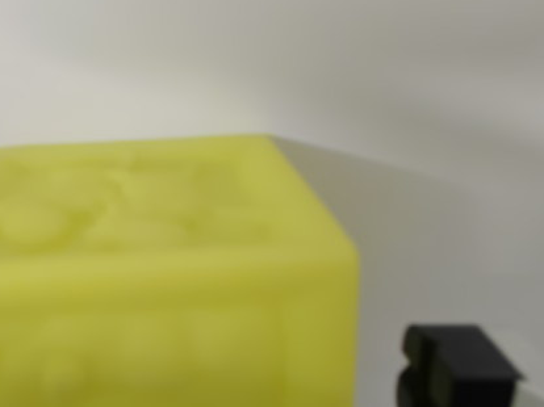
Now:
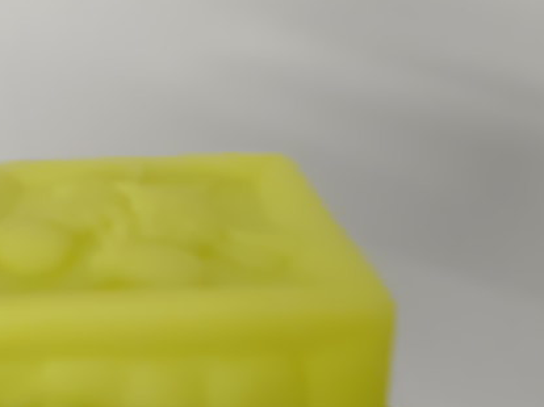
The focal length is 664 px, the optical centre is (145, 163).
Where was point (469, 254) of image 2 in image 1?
out of view
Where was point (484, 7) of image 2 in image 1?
out of view
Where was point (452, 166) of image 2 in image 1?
out of view
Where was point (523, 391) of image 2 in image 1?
out of view
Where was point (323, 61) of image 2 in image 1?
out of view
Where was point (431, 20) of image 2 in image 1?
out of view
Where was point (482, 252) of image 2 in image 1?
out of view
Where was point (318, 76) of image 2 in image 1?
out of view
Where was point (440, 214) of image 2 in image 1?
out of view
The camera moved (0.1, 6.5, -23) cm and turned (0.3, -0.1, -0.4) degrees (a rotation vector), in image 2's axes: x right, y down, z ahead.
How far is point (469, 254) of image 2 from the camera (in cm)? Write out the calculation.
Match in image 1: out of view, so can't triangulate
Depth by eye ≈ 38.7 cm
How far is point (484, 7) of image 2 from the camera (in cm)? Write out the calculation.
Match in image 1: out of view, so can't triangulate
Depth by eye ≈ 34.8 cm
